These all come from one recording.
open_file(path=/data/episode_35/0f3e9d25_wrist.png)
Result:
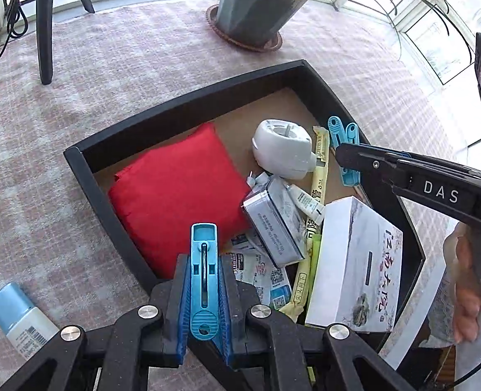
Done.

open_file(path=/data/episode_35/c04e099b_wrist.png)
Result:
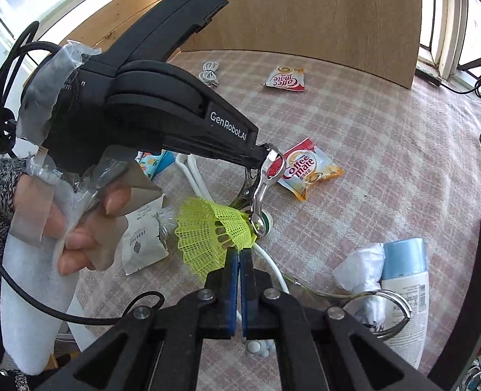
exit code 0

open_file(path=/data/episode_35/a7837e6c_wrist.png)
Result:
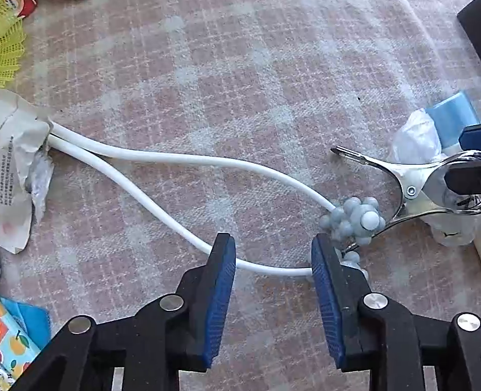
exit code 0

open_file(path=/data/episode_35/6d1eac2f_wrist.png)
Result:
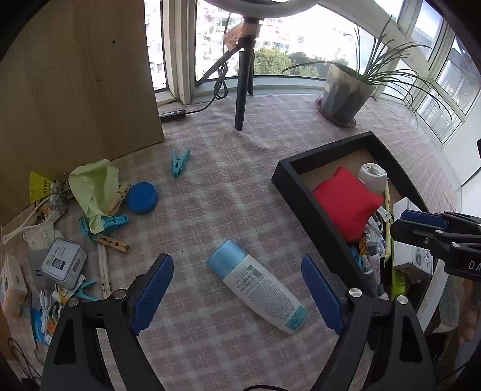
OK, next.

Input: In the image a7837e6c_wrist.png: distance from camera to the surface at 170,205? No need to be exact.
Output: 182 millimetres.
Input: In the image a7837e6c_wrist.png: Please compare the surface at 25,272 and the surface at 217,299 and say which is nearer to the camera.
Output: The surface at 217,299.
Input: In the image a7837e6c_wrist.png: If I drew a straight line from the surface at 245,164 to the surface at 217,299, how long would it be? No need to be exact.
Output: 105 millimetres.
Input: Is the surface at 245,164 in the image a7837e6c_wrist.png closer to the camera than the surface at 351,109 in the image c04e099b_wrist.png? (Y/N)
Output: Y.
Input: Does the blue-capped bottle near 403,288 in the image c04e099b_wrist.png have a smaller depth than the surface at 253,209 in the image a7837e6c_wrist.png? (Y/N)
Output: Y.
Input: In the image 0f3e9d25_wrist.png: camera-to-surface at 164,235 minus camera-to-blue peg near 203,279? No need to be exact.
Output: 89 millimetres.
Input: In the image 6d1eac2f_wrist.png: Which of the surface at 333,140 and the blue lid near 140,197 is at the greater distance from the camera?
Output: The surface at 333,140.
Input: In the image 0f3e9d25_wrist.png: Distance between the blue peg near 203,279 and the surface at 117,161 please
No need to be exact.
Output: 172 millimetres.
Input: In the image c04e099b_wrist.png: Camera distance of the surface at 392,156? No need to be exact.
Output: 180 millimetres.
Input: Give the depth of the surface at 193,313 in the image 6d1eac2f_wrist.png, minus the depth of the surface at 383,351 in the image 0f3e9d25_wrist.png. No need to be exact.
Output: -156 millimetres.
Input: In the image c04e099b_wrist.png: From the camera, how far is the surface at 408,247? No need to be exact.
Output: 115 millimetres.
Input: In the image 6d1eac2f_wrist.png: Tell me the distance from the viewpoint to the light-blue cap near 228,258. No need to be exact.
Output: 209 millimetres.
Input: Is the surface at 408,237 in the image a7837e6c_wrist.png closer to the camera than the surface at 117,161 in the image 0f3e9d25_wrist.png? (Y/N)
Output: Y.
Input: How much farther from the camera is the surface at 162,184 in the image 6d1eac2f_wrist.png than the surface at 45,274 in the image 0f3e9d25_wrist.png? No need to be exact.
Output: 93 millimetres.
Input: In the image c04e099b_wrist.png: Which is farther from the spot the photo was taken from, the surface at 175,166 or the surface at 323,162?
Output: The surface at 175,166.
